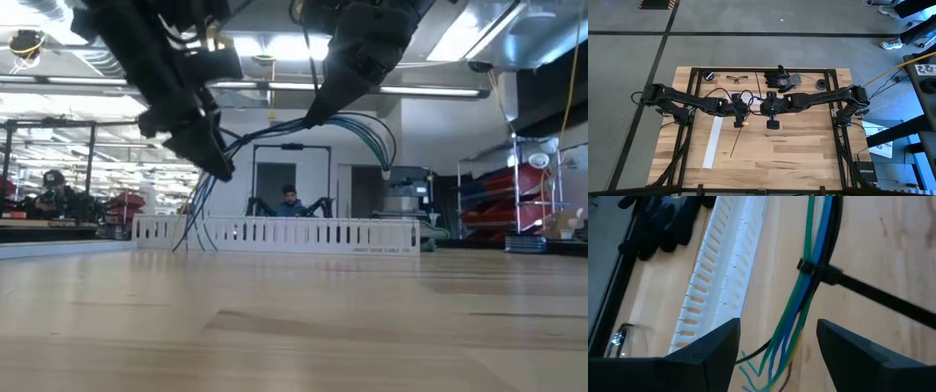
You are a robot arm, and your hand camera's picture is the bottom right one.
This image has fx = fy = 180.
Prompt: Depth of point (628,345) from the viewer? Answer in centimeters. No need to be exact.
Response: About 27 centimeters.

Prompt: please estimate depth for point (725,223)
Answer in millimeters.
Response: Approximately 238 millimeters.

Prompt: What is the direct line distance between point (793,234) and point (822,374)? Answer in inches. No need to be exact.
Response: It comes to 7 inches.

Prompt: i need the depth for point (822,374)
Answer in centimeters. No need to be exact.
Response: The depth is 18 centimeters.

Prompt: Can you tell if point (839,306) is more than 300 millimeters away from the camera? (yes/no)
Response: no

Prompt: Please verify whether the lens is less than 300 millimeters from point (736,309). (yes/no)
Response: yes

